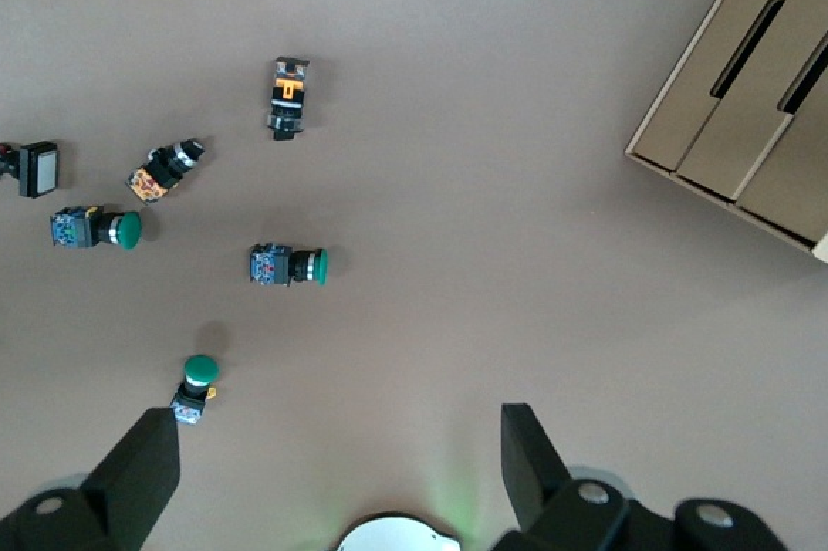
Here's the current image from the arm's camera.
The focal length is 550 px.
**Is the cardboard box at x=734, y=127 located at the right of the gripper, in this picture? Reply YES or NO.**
YES

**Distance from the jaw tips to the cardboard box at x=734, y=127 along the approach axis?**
Still 280mm.

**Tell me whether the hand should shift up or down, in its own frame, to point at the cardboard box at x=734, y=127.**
Move the gripper up.

